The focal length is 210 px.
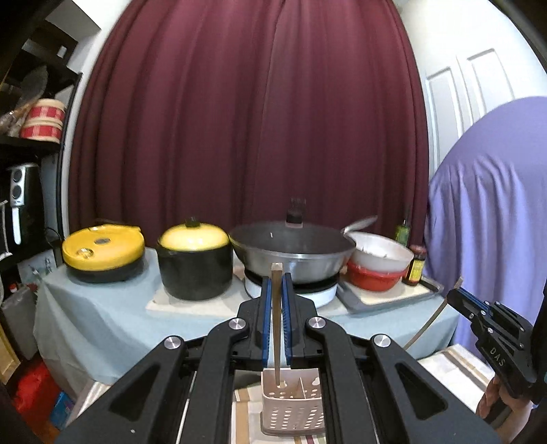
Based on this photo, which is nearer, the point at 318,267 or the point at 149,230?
the point at 318,267

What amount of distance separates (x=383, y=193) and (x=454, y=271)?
19.59 inches

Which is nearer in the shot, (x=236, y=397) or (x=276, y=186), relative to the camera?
(x=236, y=397)

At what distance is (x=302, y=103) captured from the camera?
29.31 inches

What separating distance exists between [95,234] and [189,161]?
1.554ft

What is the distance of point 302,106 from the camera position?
74.7 cm

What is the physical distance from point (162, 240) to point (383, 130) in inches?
39.82

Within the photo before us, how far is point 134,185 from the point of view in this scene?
74.8cm

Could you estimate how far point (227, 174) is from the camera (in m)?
0.822

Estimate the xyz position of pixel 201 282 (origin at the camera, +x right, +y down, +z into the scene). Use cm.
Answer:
(-18.5, 13.0, 48.3)

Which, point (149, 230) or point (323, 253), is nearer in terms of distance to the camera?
point (323, 253)

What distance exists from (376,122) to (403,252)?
640 millimetres

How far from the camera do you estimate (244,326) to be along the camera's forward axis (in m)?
0.074

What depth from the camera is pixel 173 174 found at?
0.794 m

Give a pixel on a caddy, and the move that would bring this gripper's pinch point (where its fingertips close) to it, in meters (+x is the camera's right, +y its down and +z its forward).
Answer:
[292, 406], offset (0.023, 0.209, 0.082)

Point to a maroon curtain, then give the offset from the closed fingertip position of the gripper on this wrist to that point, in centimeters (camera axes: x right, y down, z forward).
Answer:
(246, 119), offset (-12.2, -49.5, 65.1)

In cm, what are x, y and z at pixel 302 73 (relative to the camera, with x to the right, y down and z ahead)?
(11.1, -67.0, 70.6)

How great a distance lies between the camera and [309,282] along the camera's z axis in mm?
455

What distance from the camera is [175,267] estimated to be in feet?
1.494
